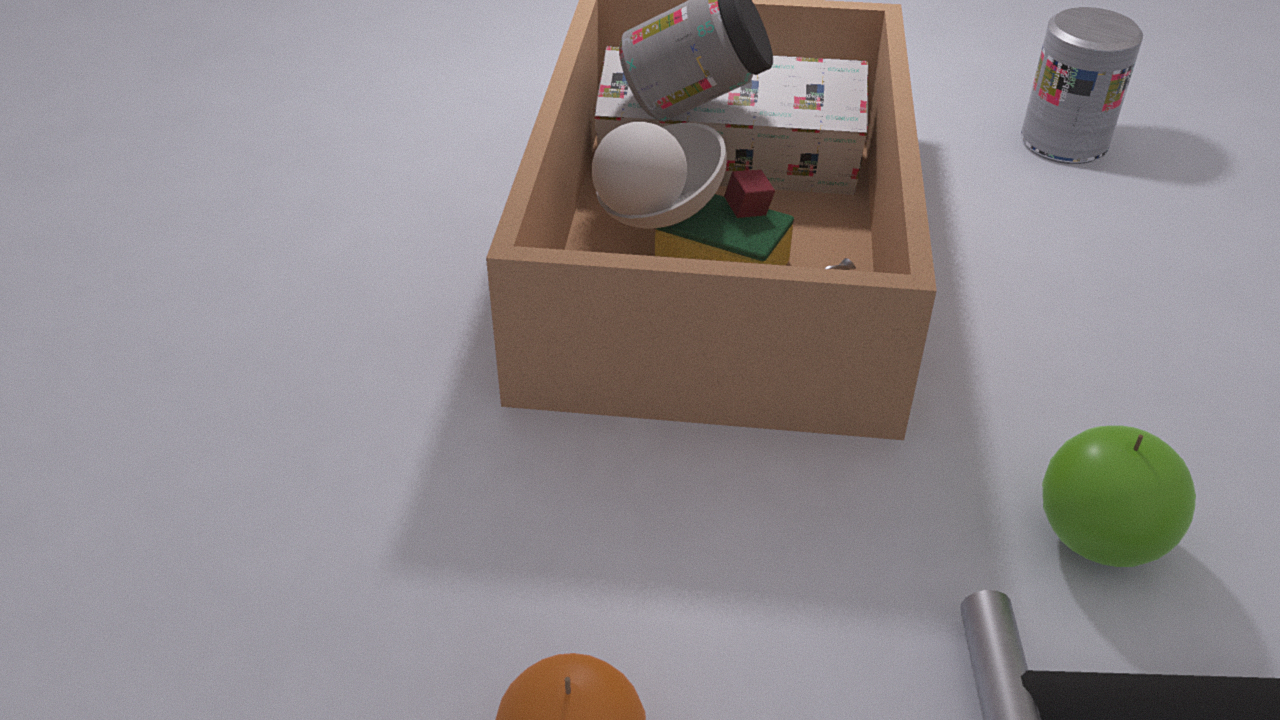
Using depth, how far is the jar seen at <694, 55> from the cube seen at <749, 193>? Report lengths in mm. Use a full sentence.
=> The segment joining the jar seen at <694, 55> and the cube seen at <749, 193> has a length of 105mm.
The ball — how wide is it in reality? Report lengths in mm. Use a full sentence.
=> The ball has a width of 64mm.
